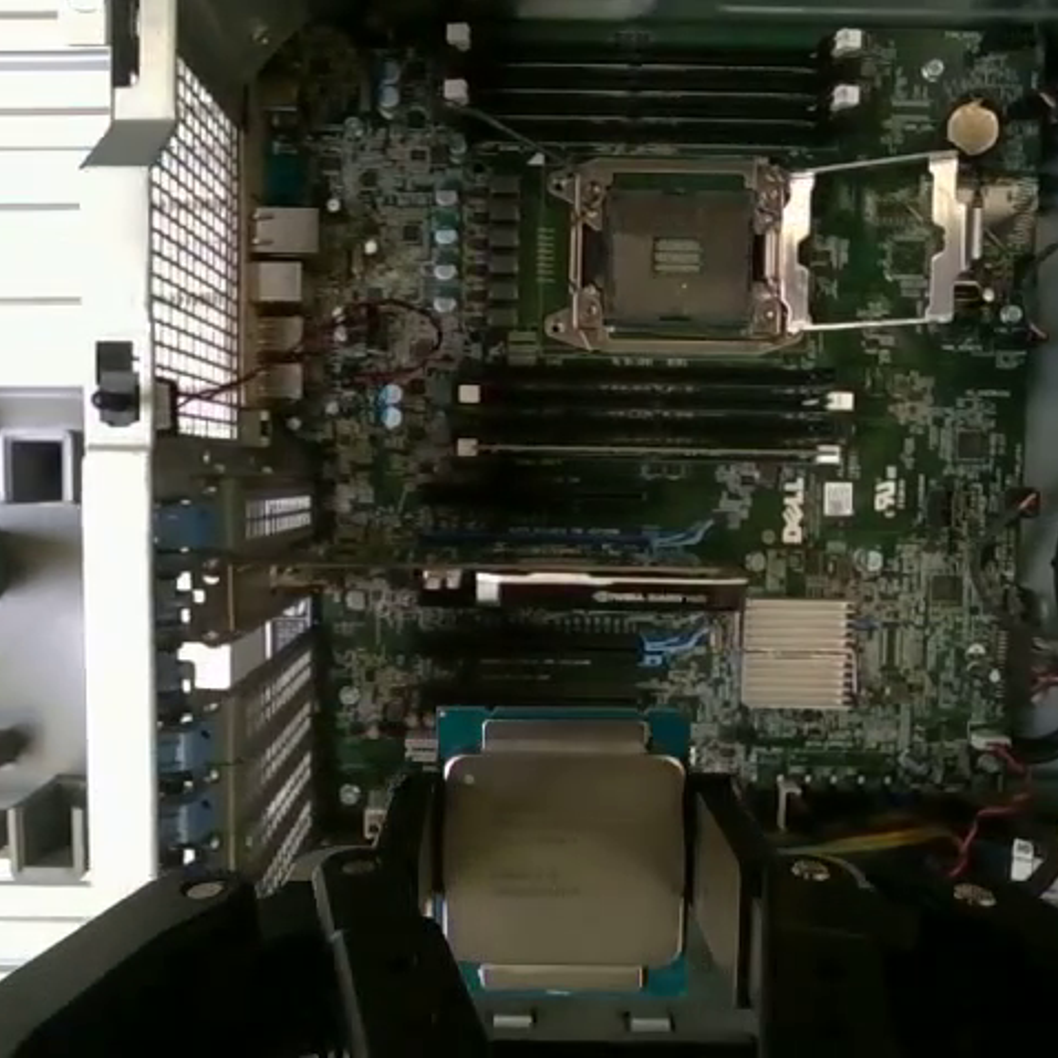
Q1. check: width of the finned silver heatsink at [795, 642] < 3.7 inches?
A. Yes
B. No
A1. A. Yes

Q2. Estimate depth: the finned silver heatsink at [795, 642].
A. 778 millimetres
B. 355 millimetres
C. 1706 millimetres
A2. B. 355 millimetres

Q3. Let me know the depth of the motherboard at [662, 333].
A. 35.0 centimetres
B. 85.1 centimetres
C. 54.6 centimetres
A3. A. 35.0 centimetres

